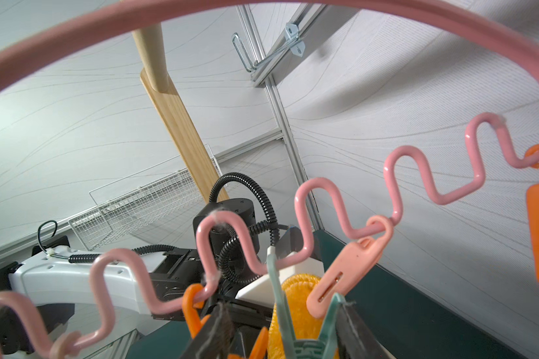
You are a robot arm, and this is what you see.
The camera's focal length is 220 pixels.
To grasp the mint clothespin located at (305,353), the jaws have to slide right.
